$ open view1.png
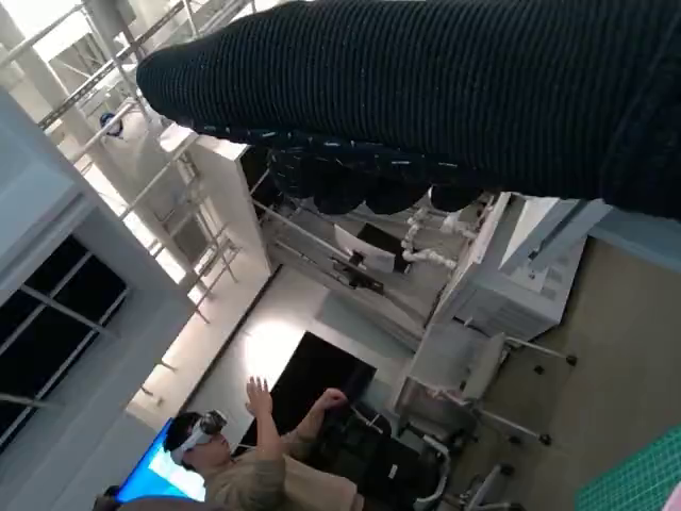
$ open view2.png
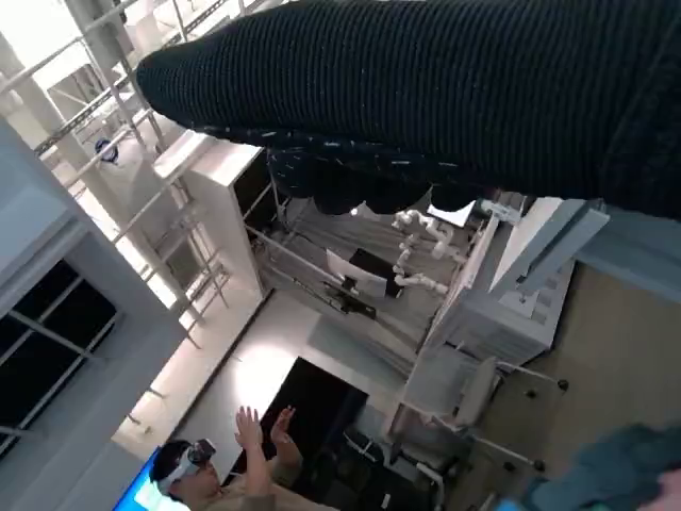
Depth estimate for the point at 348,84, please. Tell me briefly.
The depth is 6.9cm.
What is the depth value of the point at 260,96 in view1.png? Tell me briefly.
About 7.9cm.
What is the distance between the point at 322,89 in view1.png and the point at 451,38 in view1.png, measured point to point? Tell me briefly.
Around 2.2cm.
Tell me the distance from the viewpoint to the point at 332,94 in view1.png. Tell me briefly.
About 7.4cm from the camera.
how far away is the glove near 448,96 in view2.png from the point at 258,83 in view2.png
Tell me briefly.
roughly 3.3cm
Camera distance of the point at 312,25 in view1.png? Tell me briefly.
The depth is 7.5cm.
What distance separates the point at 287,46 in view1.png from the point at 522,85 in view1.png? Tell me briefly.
Looks like 4.0cm.
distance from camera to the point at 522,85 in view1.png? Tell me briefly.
Close to 6.3cm.
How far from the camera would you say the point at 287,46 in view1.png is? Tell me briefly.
Approximately 7.6cm.
